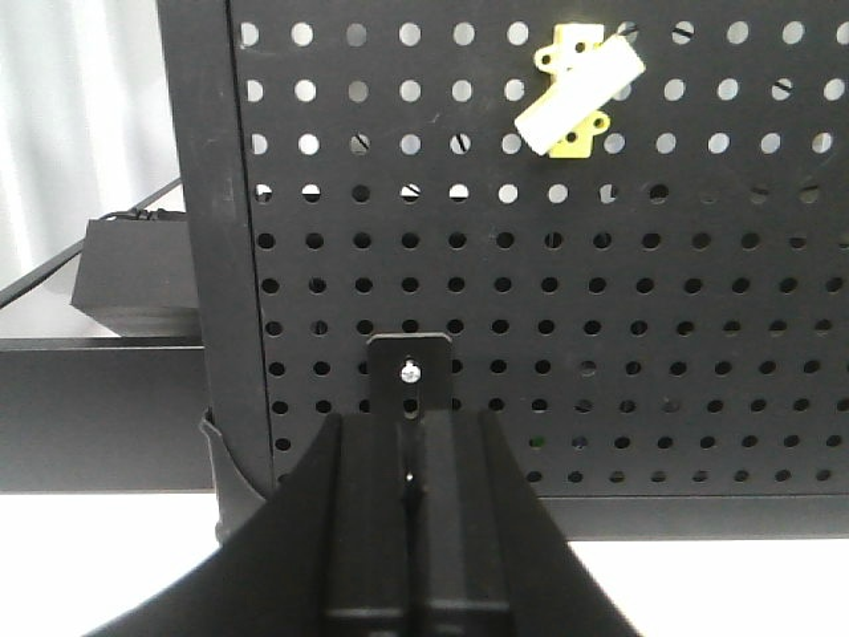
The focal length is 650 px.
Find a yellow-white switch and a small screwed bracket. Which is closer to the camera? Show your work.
Yellow-white switch: pixel (573, 86), depth: about 18.0 cm
Small screwed bracket: pixel (410, 365), depth: about 22.9 cm
Depths: 18.0 < 22.9
Closer to the camera: yellow-white switch
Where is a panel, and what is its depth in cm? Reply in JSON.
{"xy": [663, 332], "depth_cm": 22.5}
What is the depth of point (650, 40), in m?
0.191
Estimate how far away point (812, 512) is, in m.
0.253
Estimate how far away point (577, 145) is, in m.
0.194
